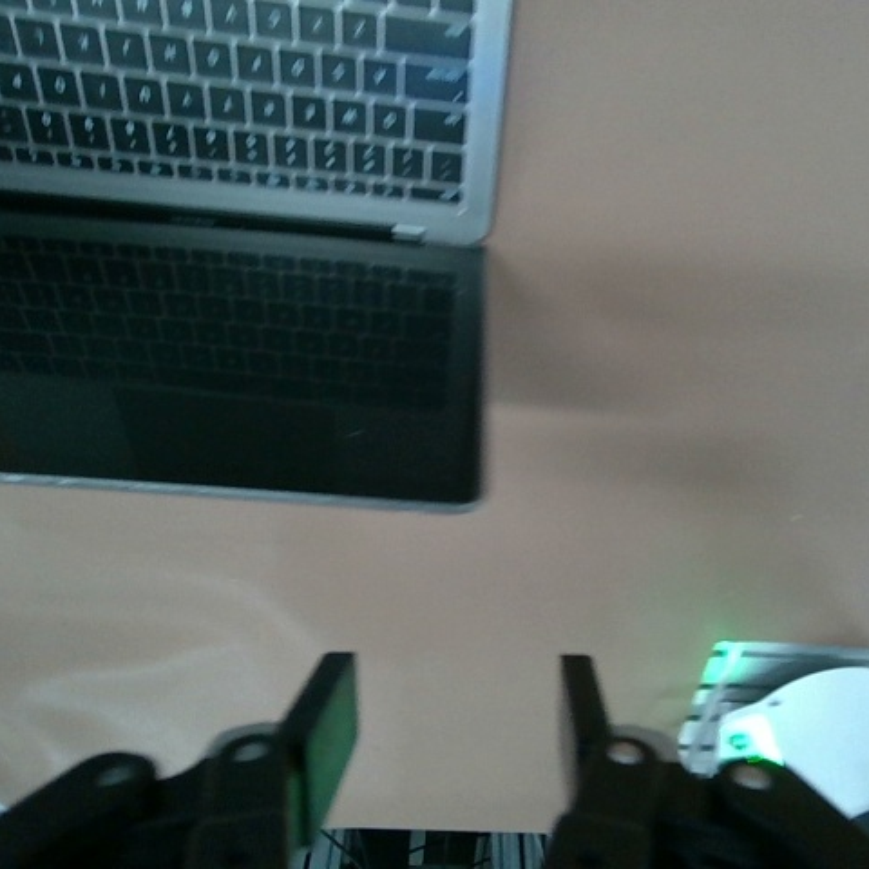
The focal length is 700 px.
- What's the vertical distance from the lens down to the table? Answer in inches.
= 14.8
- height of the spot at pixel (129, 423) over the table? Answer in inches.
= 7.1
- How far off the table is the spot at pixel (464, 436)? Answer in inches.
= 6.9
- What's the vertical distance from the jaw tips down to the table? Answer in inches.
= 10.5
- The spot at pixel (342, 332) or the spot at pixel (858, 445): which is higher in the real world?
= spot at pixel (342, 332)
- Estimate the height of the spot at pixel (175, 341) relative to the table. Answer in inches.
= 5.0
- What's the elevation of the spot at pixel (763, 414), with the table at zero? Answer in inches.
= 0.0
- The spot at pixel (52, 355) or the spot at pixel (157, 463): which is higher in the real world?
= spot at pixel (157, 463)
